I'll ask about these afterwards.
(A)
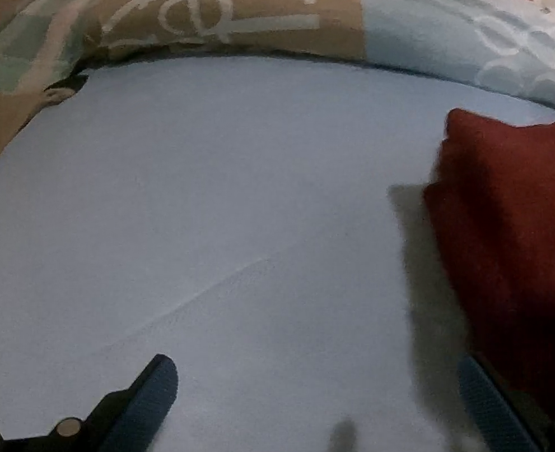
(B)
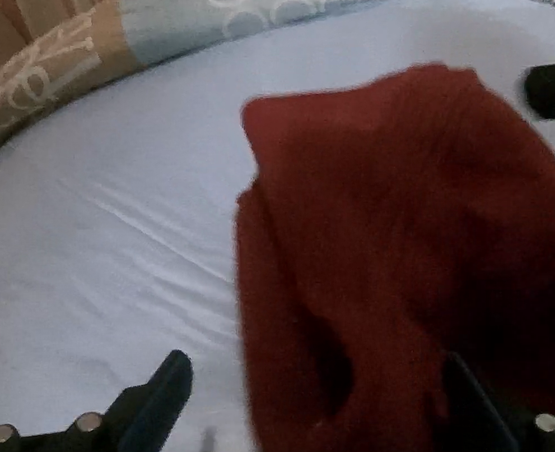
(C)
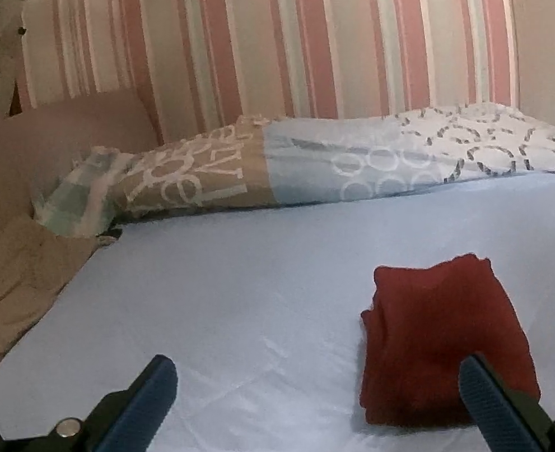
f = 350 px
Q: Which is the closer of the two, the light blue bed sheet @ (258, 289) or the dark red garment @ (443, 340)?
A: the dark red garment
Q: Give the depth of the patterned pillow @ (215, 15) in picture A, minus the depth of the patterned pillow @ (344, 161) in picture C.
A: -46.0 cm
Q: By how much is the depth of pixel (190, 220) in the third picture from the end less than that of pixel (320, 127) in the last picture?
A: 93.8 cm
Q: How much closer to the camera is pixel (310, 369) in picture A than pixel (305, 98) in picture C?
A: 163.7 cm
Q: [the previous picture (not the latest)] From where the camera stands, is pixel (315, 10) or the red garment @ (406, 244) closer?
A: the red garment @ (406, 244)
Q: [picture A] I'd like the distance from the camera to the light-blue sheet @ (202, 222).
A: 27.4 cm
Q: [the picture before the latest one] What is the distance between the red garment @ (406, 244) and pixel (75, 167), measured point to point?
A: 45.9 cm
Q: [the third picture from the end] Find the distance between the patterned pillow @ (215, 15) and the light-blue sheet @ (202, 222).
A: 43.0 cm
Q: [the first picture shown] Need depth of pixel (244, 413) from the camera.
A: 16.6 cm
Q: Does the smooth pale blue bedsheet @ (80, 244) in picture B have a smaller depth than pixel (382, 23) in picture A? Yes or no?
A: yes
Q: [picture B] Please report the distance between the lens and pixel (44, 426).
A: 17.8 cm
